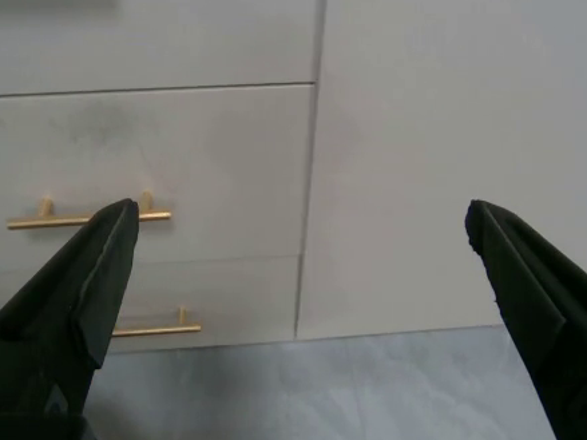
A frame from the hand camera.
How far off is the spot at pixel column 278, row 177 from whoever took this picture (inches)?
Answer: 18.4in
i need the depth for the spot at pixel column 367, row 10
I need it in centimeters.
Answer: 34.7cm
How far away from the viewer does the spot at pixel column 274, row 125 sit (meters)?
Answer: 0.416m
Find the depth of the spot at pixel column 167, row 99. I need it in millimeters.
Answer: 379mm
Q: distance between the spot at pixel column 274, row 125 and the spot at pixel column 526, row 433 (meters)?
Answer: 0.619m
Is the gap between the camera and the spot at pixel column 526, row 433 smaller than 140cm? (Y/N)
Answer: Y
